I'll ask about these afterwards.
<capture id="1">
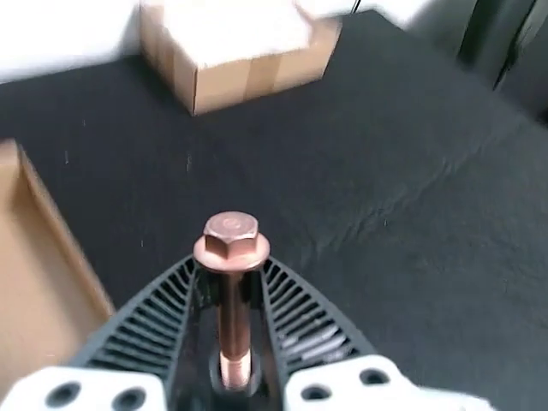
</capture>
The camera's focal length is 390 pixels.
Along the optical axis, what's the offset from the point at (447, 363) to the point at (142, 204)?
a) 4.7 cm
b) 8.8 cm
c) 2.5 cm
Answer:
a) 4.7 cm
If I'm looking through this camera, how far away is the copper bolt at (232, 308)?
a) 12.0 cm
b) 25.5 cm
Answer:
a) 12.0 cm
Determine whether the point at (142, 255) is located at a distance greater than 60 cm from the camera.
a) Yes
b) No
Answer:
b) No
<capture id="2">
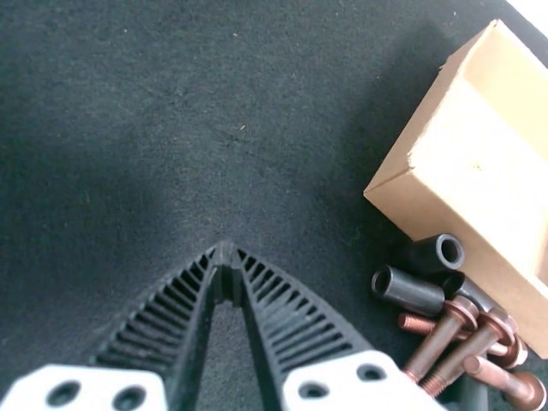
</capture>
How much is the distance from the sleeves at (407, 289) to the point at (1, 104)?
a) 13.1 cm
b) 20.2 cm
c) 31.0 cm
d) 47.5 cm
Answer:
b) 20.2 cm
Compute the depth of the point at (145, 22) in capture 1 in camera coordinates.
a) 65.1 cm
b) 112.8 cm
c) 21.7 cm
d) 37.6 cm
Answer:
d) 37.6 cm
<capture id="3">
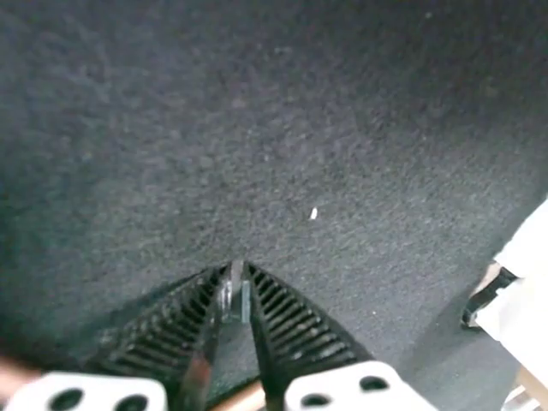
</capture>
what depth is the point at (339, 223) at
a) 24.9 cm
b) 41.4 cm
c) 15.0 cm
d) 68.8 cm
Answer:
c) 15.0 cm
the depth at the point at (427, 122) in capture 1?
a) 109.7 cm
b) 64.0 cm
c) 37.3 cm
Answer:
c) 37.3 cm
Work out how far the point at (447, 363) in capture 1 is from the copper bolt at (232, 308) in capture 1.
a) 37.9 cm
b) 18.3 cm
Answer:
b) 18.3 cm
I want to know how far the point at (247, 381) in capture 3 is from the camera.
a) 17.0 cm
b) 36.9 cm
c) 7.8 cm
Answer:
a) 17.0 cm
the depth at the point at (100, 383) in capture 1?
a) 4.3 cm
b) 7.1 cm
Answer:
b) 7.1 cm
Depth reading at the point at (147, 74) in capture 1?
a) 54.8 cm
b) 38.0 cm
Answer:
b) 38.0 cm
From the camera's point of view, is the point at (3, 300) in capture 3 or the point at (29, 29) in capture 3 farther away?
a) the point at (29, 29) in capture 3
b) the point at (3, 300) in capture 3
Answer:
b) the point at (3, 300) in capture 3
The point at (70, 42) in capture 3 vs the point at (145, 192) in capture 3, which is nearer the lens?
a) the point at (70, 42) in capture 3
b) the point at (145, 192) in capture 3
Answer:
a) the point at (70, 42) in capture 3
